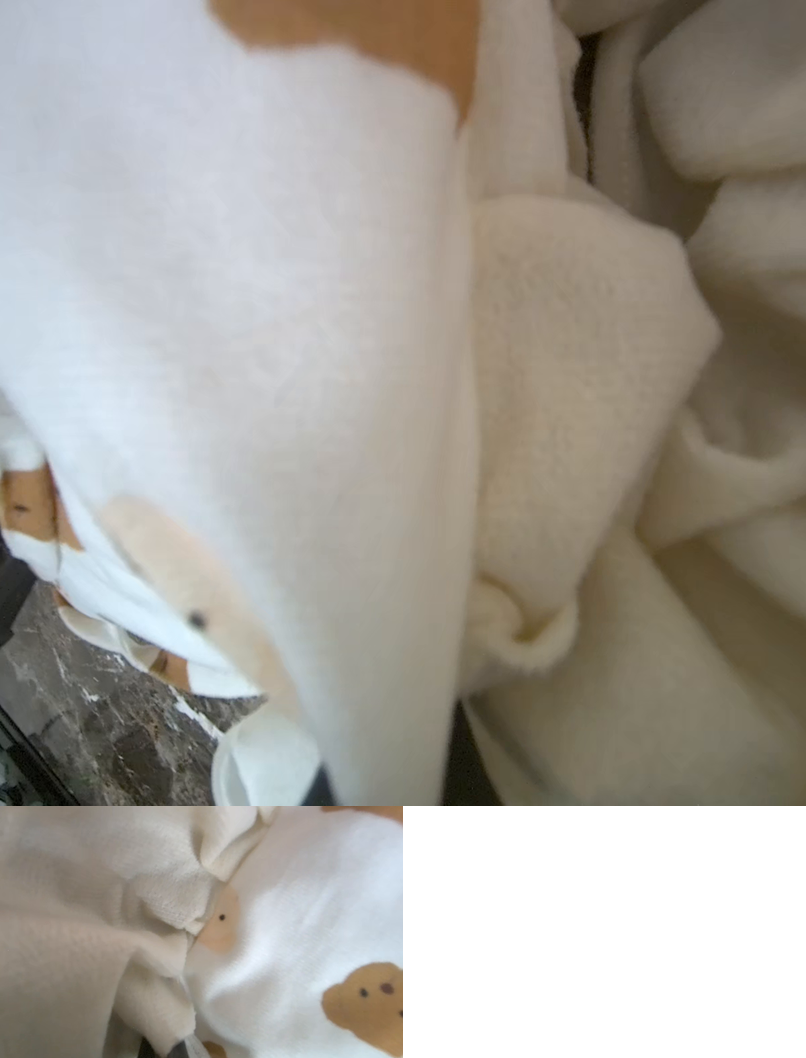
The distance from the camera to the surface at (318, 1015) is 89 millimetres.
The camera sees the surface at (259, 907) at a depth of 85 millimetres.
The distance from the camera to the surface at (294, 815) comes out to 88 millimetres.
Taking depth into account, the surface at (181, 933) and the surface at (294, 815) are 62 millimetres apart.
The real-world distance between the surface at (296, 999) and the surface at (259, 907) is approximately 34 millimetres.
